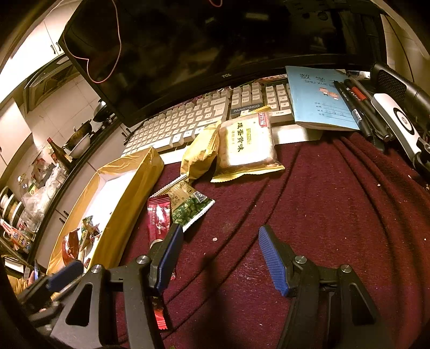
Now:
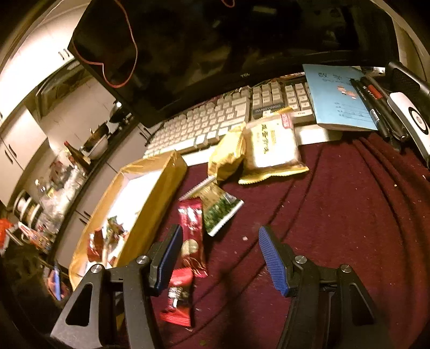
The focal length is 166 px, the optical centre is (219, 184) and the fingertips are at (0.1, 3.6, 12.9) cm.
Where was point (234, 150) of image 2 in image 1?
[206, 147]
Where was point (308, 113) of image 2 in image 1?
[286, 113]
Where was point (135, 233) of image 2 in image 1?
[109, 234]
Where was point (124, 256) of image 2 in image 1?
[98, 257]
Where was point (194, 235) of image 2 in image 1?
[161, 234]
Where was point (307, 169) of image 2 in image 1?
[283, 168]
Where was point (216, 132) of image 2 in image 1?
[192, 131]
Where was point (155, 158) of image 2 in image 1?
[132, 157]
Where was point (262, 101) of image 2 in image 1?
[242, 101]
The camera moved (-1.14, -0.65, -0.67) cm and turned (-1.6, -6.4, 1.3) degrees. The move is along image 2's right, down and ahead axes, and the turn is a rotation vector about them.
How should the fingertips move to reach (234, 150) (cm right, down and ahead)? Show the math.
In image 1: (206, 147)
Lens distortion: small
Without the rotation = (206, 147) rotated by (1.6, 6.4, -1.3) degrees = (224, 142)
Parallax in x = 224 - 234 = -10 px
Pixels from centre = 224 - 219 = 5 px
Depth = (focal length * move right - pixels from centre * move ahead) / parallax = (166 * (-1.14) - 5 * (-0.67)) / (-10) = (-189.24 - (-3.35)) / (-10) = -185.89 / (-10) = 18.6 cm
Right of the camera = (x - centre x) * depth / focal length = (234 - 219) * 18.6 / 166 = 1.7 cm
Down from the camera = (y - centre y) * depth / focal length = (150 - 184) * 18.6 / 166 = -3.8 cm
From the fingertips = (right, down, depth) - fingertips = (1.7, -3.8, 18.6) - (0.1, 3.6, 12.9) = (1.6, -7.4, 5.7) cm
Would closing now pinch that exact spot? no
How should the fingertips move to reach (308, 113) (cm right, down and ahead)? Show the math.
In image 1: (286, 113)
Lens distortion: too large to triangulate
Depth by eye ≈ 18.7 cm
Right of the camera ≈ 12.1 cm
Down from the camera ≈ -9.6 cm
From the fingertips = (right, down, depth) - fingertips = (12.1, -9.6, 18.7) - (0.1, 3.6, 12.9) = (12.0, -13.2, 5.8) cm
Would closing now pinch that exact spot? no
